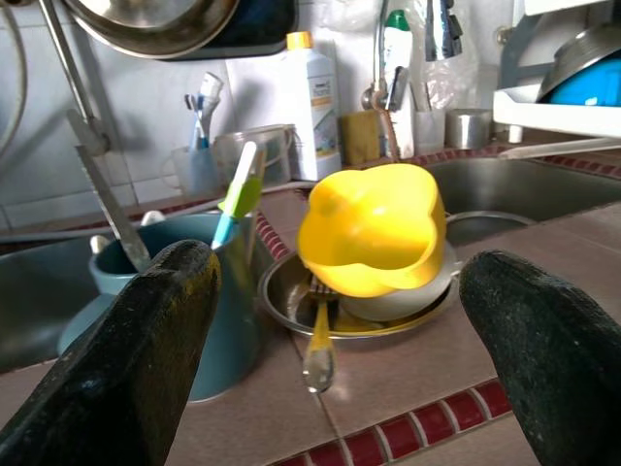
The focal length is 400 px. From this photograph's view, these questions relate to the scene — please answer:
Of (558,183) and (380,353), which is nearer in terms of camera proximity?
(380,353)

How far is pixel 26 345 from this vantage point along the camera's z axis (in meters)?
0.547

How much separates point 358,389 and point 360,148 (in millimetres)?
550

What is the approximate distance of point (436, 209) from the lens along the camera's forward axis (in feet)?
0.829

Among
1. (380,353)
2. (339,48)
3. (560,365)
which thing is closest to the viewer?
(560,365)

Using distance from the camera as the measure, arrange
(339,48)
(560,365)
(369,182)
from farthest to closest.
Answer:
1. (339,48)
2. (369,182)
3. (560,365)

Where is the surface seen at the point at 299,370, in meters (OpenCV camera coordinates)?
(-0.009, 0.090, 0.251)

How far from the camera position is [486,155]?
720 mm

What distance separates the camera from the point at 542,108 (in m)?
0.631

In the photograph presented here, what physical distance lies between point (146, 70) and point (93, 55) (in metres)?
0.071

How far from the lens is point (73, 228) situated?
57.0cm

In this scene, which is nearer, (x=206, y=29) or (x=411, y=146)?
(x=206, y=29)

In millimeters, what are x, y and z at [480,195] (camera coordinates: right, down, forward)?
(316, -65, 739)

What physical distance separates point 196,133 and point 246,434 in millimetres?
476

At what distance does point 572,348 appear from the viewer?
63 mm

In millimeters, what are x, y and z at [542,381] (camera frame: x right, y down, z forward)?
(41, 27, 70)

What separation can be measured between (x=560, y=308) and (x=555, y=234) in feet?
1.198

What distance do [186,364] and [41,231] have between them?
2.040 ft

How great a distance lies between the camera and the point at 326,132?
632 millimetres

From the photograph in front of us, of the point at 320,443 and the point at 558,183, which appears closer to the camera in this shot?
the point at 320,443

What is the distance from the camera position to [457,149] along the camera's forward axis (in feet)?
2.473

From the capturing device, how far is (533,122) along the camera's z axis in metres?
0.651
